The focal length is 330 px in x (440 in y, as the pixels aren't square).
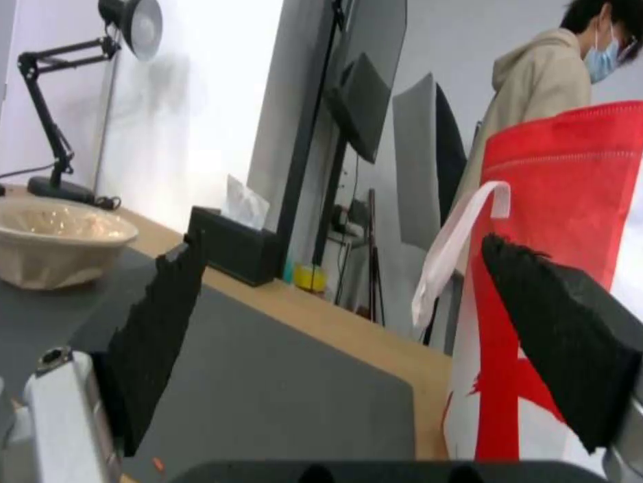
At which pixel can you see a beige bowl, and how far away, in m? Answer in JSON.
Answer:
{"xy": [53, 241], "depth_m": 0.407}

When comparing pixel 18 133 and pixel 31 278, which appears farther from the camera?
pixel 18 133

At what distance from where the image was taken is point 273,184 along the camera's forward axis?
1.136 meters

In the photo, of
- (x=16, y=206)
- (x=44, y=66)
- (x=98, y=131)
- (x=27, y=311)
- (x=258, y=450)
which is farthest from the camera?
(x=98, y=131)

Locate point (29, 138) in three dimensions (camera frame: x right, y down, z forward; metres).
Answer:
(-0.996, -0.263, 1.124)

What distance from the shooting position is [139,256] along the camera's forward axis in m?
0.704

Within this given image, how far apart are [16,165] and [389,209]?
105.22 inches

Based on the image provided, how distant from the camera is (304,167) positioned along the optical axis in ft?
3.522

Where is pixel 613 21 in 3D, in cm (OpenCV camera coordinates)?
(98.7, -55.9, 112.5)

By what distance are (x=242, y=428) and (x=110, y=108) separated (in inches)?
42.74

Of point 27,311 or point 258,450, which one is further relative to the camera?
point 27,311

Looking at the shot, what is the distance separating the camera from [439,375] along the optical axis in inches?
26.27

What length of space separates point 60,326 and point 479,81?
10.676 feet

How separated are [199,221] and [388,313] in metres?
2.672

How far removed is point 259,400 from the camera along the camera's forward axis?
0.403 m

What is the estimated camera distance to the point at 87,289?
1.643ft

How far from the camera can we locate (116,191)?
1099 millimetres

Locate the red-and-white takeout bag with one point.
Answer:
[556,208]

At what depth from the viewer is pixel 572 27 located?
3.924 ft
